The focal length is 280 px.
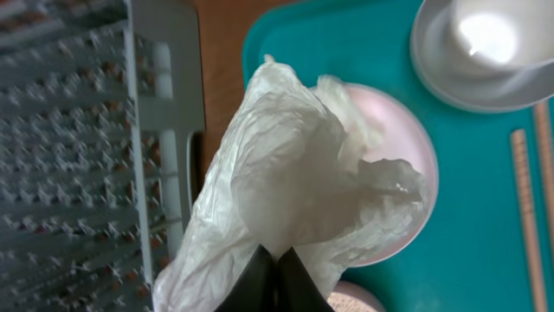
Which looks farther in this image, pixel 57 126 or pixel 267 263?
pixel 57 126

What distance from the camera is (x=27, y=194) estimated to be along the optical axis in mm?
495

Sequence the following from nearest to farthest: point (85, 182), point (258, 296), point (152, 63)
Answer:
point (258, 296)
point (152, 63)
point (85, 182)

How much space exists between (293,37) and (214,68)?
0.111m

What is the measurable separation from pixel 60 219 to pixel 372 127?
1.685 ft

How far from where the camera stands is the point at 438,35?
0.839 ft

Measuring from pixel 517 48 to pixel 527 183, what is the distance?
0.118 metres

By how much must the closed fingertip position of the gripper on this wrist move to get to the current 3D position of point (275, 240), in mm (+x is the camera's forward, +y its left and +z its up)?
(-7, -1, 8)

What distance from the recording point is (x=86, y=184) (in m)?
0.438

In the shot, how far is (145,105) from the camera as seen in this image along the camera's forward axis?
299 millimetres

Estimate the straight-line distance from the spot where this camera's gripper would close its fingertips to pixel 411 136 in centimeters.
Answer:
22.2

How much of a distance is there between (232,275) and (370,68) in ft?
0.862

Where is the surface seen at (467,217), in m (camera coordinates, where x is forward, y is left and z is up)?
(0.266, -0.184, -0.060)

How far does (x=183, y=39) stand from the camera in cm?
35.2

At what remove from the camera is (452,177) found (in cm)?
26.8

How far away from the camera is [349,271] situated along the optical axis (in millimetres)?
311

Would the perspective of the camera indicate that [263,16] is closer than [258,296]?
No

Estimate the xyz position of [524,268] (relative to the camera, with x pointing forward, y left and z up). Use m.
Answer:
(0.252, -0.226, -0.103)

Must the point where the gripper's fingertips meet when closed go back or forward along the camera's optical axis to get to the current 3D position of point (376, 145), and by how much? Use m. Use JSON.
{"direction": "forward", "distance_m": 0.187}

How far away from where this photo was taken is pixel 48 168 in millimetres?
469

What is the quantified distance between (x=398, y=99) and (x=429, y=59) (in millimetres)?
45

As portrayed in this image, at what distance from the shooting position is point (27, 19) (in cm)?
36.3

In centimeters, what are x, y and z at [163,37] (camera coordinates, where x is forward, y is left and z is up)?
(32.7, 13.1, 13.7)

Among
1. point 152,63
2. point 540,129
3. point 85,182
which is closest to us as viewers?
point 540,129

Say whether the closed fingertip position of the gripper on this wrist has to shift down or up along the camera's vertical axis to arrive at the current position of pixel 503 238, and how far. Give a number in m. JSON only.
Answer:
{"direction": "down", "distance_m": 0.043}

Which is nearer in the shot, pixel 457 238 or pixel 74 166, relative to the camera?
pixel 457 238

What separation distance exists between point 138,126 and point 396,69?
0.884 ft
